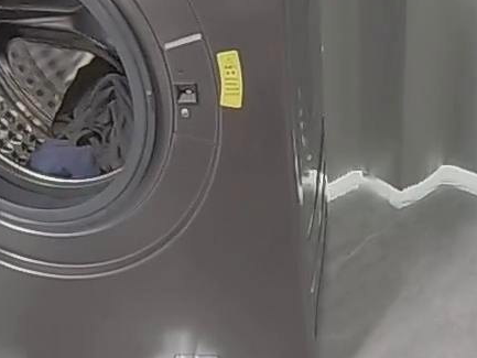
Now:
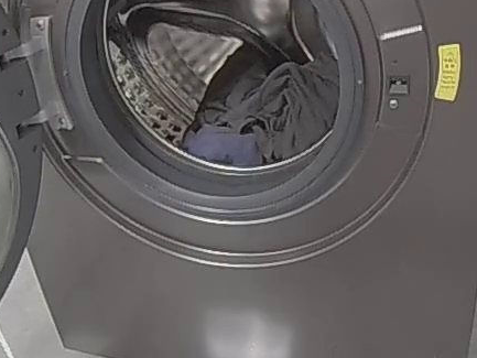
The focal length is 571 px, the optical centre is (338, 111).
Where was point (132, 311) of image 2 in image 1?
out of view
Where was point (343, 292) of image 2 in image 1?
[171, 301]
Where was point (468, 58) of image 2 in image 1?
[247, 65]
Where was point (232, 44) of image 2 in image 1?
[83, 57]
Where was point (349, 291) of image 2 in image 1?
[178, 300]
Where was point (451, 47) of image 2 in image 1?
[229, 54]
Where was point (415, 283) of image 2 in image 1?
[239, 291]
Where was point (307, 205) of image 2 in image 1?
[123, 215]
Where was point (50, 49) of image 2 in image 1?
out of view
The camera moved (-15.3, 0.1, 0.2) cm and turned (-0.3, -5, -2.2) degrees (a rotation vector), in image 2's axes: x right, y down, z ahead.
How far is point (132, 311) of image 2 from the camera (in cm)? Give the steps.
Match in image 1: out of view, so can't triangulate
Depth ≈ 71.9 cm
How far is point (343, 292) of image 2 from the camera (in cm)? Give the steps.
Match in image 1: (171, 301)
Lens distortion: too large to triangulate
Depth ≈ 65.1 cm
